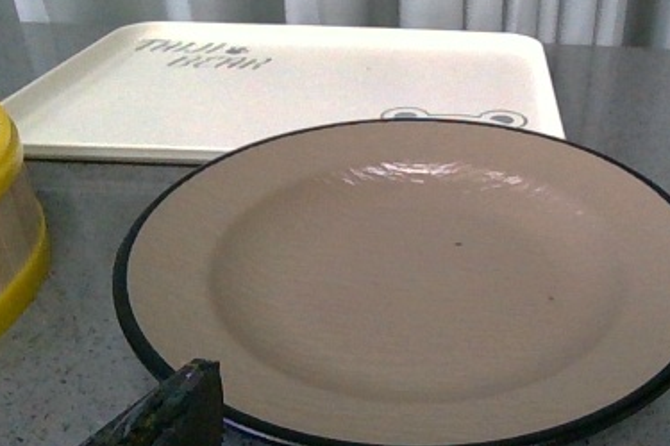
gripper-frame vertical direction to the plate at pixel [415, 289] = down
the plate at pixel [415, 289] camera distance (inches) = 11.8
